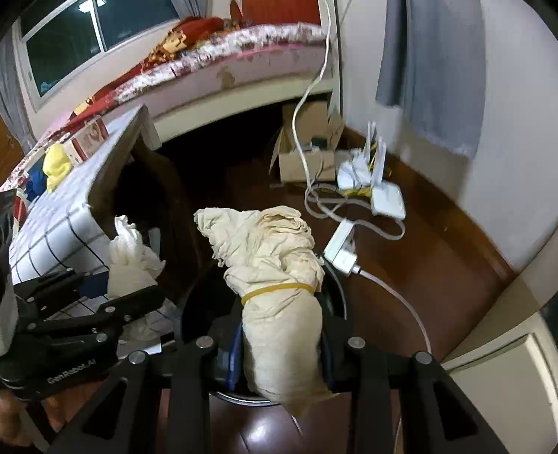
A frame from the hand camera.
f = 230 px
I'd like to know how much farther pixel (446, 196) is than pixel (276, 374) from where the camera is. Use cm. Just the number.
49.8
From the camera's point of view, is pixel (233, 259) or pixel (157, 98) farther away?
pixel (157, 98)
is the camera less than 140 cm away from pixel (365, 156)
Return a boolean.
True
